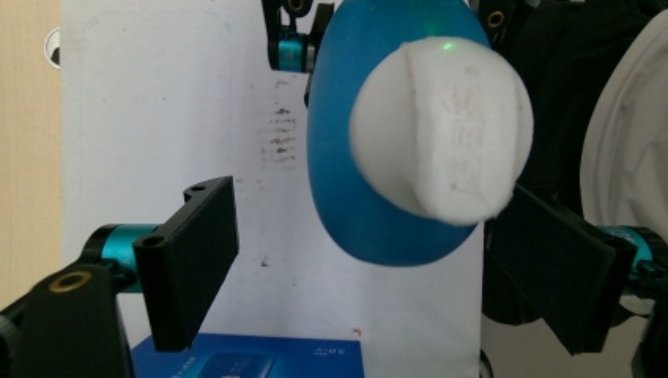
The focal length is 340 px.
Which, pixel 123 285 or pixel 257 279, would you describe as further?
pixel 257 279

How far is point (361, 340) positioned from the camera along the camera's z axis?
1.314 ft

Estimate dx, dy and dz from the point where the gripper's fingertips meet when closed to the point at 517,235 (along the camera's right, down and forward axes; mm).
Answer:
(42, 6, -18)

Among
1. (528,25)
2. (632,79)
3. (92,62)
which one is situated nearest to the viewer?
(632,79)

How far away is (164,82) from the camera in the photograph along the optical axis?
401 mm

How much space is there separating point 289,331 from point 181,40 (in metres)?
0.365

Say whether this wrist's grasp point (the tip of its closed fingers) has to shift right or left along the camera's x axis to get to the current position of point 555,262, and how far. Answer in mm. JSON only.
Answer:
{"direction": "right", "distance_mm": 43}

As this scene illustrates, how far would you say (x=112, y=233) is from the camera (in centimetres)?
7.7

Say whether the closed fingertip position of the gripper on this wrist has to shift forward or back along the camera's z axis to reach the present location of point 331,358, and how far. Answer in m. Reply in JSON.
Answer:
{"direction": "forward", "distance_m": 0.243}

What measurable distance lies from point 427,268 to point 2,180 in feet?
1.742

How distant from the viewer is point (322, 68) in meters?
0.096

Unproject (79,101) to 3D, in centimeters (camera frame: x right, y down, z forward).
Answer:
(-30.1, -10.3, 40.1)

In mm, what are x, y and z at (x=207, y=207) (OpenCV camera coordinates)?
(-32, 5, 87)

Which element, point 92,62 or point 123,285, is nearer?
point 123,285

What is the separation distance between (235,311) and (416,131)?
394 mm

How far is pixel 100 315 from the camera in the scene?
0.178 ft

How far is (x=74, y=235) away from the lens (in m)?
0.403

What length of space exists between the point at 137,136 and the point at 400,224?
406 millimetres

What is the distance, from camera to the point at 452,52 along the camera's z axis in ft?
0.206

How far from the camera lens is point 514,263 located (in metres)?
0.097

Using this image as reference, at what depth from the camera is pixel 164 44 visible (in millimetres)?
400

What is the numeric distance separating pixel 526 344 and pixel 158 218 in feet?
3.709

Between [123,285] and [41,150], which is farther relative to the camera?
[41,150]

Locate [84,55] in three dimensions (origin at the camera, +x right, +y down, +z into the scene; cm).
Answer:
(-29.5, -15.7, 40.1)

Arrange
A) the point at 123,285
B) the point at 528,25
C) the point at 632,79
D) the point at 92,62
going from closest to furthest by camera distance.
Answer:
the point at 123,285 → the point at 632,79 → the point at 92,62 → the point at 528,25

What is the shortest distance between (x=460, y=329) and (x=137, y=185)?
0.418 m

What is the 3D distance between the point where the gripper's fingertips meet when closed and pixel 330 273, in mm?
302
